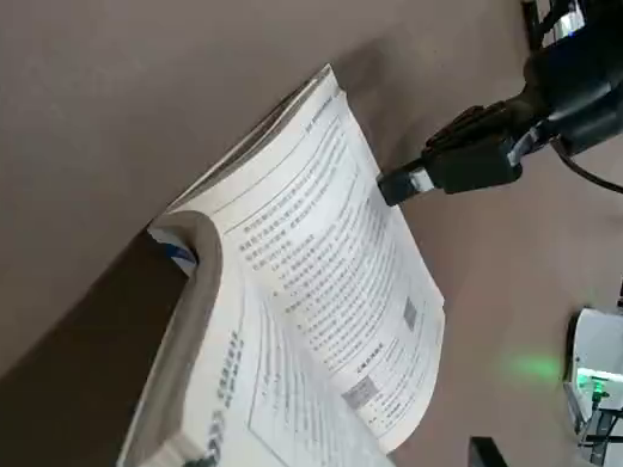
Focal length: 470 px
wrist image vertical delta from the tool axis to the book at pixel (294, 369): up 2 centimetres
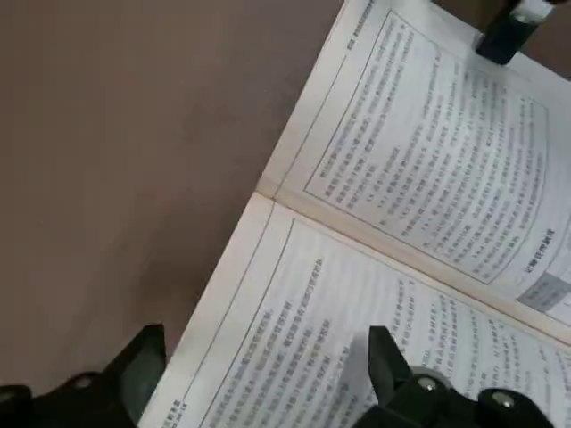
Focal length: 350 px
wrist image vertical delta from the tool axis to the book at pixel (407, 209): up 5 centimetres
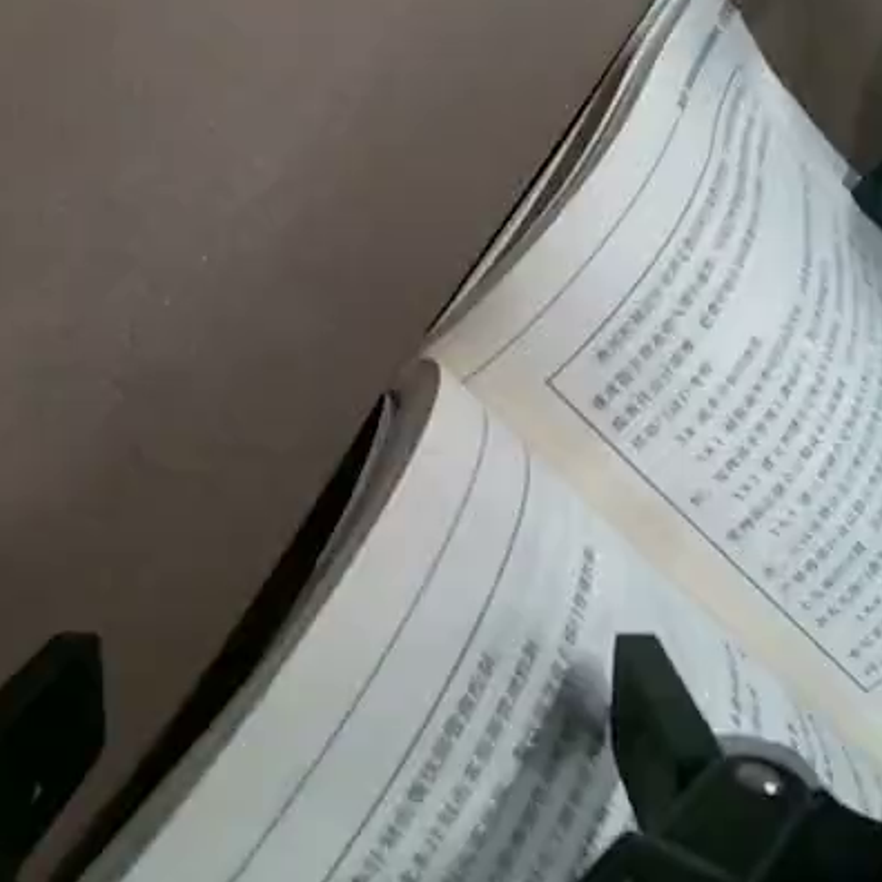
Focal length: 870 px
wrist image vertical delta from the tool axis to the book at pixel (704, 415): up 3 centimetres
